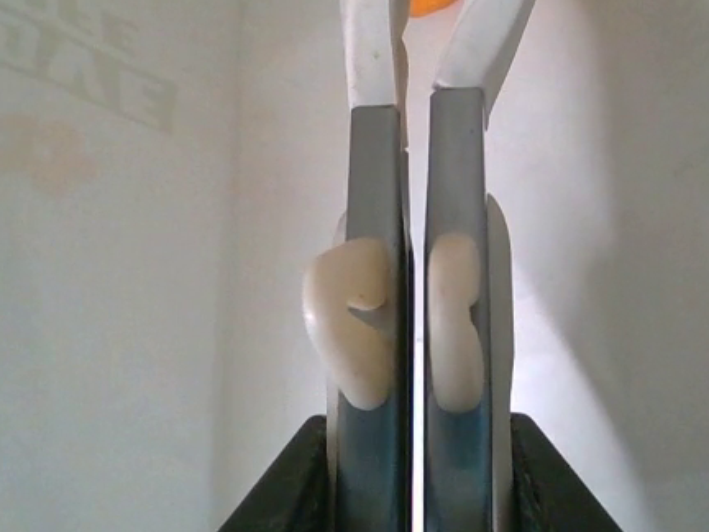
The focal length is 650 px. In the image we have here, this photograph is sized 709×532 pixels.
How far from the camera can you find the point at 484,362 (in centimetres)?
8.3

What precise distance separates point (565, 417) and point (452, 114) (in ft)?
0.378

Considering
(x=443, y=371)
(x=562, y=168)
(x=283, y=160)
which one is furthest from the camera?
(x=283, y=160)

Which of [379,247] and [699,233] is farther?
[699,233]

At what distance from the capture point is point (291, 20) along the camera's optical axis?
0.252 meters

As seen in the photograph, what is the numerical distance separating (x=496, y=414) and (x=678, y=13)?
117mm

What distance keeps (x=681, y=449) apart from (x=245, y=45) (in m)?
0.225

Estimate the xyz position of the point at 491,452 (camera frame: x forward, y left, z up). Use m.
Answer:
(0.081, -0.017, -0.023)

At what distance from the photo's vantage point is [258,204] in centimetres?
27.7

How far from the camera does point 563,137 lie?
0.171m

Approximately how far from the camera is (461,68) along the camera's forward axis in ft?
0.319

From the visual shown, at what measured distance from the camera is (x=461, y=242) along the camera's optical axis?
8.6cm

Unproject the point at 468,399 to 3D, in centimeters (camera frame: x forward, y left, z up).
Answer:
(8.1, -1.4, -1.7)

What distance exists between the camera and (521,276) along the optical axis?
0.606ft

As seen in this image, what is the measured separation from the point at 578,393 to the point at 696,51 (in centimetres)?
9.4

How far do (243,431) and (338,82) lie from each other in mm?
156

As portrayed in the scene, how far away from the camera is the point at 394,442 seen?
0.083m

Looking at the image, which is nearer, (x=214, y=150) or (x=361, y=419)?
(x=361, y=419)

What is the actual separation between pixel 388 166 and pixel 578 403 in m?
0.111

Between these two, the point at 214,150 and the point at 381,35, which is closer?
the point at 381,35

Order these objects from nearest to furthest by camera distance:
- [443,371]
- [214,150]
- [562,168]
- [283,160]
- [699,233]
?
[443,371] → [699,233] → [562,168] → [283,160] → [214,150]

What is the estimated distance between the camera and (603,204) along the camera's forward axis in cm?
16.4

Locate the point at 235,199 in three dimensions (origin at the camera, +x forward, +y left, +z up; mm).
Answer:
(288, 52, 30)
